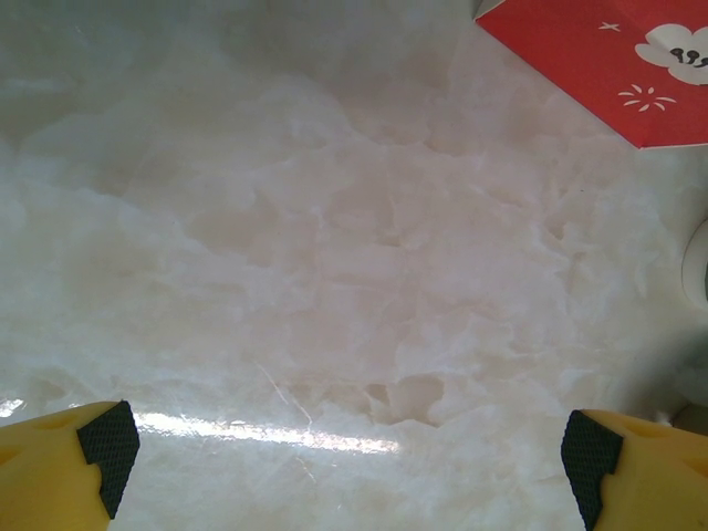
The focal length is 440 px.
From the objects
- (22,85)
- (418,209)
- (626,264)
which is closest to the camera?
(22,85)

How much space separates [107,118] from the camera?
14.9 centimetres

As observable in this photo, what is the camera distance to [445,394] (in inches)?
8.36

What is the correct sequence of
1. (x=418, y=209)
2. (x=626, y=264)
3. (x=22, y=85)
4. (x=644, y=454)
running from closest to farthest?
(x=644, y=454) → (x=22, y=85) → (x=418, y=209) → (x=626, y=264)

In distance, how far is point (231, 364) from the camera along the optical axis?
0.588ft

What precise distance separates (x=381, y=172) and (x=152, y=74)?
0.301 ft

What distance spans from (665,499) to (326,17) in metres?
0.171

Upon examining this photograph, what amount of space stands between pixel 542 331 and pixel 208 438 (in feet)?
0.551

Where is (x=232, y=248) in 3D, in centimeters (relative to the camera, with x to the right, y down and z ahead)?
(-4.4, -0.8, 17.0)

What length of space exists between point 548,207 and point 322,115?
116 mm

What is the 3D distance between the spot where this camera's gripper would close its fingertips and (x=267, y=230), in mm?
98

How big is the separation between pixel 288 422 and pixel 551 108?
18.4 cm

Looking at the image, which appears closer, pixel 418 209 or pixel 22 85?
pixel 22 85

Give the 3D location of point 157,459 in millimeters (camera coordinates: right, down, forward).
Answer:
(-78, 79, 178)

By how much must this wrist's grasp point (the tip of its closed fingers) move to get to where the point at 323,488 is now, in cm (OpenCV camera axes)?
(-1.2, 6.9, 11.0)

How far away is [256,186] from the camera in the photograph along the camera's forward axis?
168mm

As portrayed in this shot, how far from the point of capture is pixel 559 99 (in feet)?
0.646

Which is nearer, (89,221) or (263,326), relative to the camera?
(89,221)

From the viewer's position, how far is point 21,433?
76mm

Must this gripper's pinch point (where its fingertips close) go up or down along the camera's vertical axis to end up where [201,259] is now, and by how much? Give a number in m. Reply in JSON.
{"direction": "up", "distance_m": 0.038}

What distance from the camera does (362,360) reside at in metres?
0.196

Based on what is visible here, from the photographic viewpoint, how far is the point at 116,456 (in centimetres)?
8.8

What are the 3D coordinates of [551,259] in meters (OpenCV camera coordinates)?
(0.101, -0.005, 0.214)

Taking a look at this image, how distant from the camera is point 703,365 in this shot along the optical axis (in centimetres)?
26.2

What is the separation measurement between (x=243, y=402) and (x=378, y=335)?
0.213ft

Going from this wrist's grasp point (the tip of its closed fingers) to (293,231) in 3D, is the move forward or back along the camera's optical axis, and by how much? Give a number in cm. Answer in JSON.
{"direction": "forward", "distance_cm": 8.2}

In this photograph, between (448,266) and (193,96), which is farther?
(448,266)
